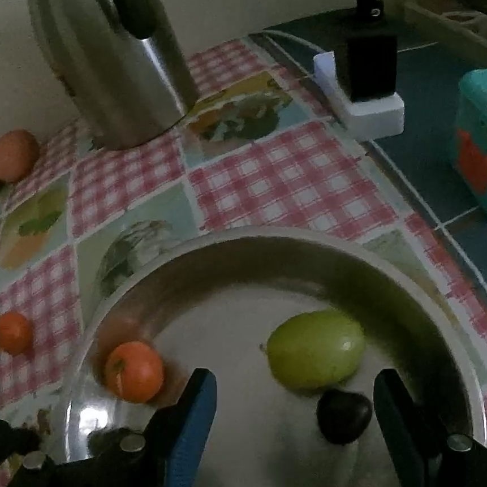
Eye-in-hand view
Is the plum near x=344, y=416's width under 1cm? no
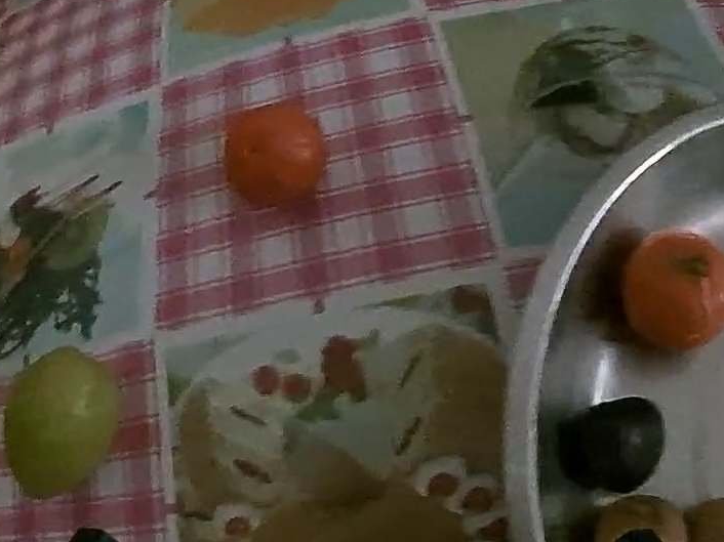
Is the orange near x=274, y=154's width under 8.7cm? yes
